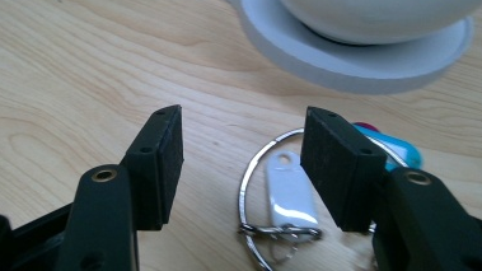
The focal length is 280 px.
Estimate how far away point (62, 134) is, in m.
0.16
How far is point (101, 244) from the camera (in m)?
0.05
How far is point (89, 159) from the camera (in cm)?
15.4
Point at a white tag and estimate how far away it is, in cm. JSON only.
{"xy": [293, 213], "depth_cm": 13.4}
